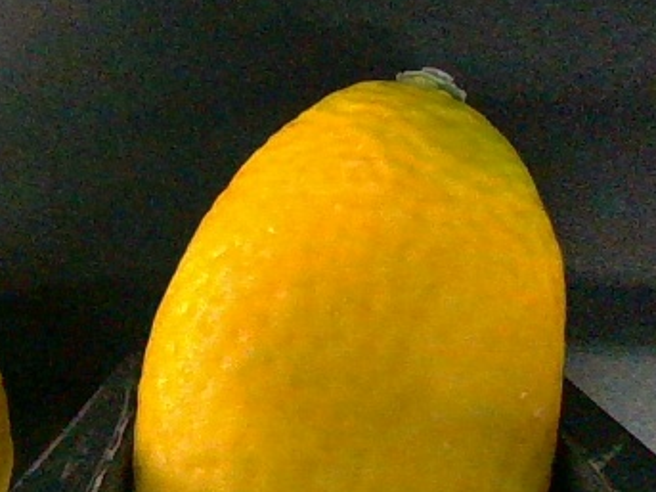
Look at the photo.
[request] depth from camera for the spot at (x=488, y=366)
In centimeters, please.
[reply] ~7.3 cm.
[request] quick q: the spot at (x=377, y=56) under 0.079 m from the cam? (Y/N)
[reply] N.
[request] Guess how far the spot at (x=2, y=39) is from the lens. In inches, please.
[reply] ~4.6 in.
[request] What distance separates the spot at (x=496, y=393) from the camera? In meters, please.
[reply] ~0.073 m.
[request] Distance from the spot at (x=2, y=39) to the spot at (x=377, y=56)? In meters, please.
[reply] ~0.060 m.
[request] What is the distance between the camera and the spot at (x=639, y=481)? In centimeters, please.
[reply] ~7.6 cm.
